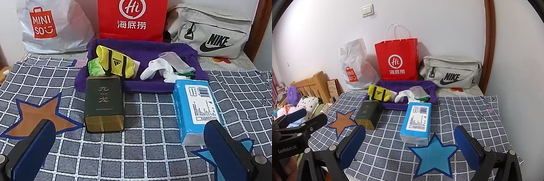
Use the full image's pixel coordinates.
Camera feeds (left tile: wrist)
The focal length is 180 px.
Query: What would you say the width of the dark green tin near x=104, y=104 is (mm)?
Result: 79mm.
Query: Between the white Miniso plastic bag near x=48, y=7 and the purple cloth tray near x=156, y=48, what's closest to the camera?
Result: The white Miniso plastic bag.
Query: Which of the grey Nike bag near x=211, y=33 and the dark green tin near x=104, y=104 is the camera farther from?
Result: The grey Nike bag.
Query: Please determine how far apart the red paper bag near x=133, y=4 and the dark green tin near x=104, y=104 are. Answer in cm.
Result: 34.6cm.
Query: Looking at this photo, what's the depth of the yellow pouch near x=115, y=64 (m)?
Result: 0.444m.
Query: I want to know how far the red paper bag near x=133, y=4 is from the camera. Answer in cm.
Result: 54.9cm.
